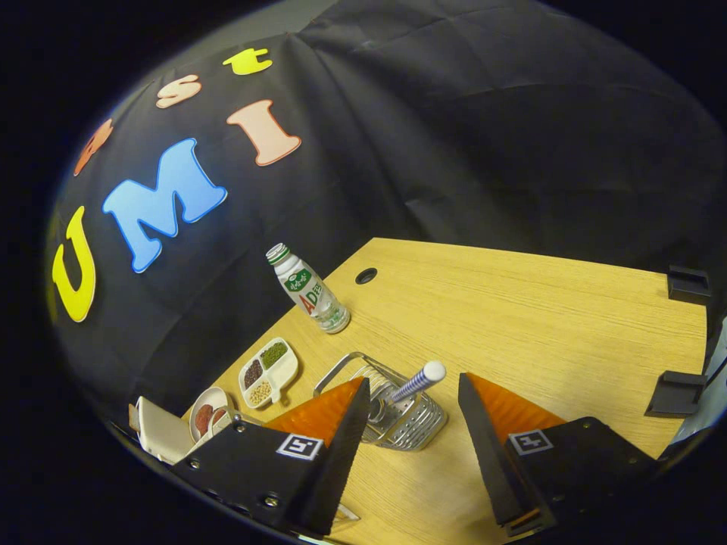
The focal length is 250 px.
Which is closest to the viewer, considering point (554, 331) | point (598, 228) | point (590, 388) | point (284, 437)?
point (284, 437)

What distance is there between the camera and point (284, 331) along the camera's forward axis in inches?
20.64

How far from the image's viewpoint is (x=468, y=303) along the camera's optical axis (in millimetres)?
328

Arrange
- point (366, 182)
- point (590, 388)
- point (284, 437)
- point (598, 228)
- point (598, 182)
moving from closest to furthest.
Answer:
point (284, 437) → point (590, 388) → point (598, 182) → point (598, 228) → point (366, 182)

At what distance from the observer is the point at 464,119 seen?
50.8 cm

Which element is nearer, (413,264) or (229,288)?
(413,264)

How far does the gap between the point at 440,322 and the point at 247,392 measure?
1.255ft

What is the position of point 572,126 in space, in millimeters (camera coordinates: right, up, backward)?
(412, 380, -290)

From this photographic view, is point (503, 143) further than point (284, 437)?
Yes

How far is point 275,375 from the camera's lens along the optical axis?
0.383 metres

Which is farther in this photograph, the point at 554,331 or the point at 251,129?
the point at 251,129

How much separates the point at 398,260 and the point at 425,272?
4.22 inches

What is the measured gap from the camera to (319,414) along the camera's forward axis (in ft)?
0.318

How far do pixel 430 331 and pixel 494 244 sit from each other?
0.582 meters

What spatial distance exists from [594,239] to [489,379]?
562mm

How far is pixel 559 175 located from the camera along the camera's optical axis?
41.5 cm

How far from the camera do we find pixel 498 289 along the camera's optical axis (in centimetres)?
31.7

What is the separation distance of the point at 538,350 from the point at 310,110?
1007mm

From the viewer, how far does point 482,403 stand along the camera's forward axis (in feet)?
0.298

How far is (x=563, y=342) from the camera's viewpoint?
7.47 inches

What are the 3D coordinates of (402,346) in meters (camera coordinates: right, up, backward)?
(0.051, -0.116, -0.324)

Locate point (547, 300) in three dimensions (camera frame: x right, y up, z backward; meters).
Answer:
(0.230, -0.039, -0.250)

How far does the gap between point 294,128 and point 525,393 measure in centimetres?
97.0
